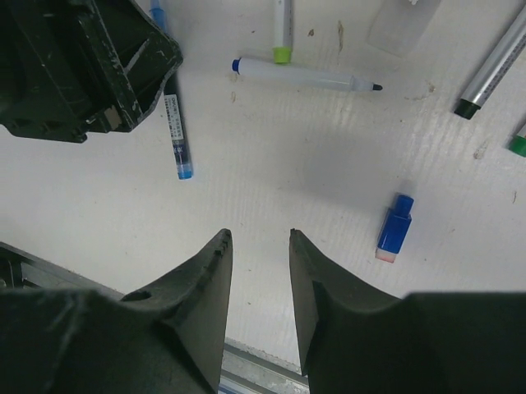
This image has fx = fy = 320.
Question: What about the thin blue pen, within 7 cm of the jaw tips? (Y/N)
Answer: N.

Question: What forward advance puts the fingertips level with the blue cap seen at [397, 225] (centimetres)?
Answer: Approximately 2.3 cm.

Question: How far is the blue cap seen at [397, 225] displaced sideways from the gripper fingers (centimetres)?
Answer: 7.8 cm to the right.

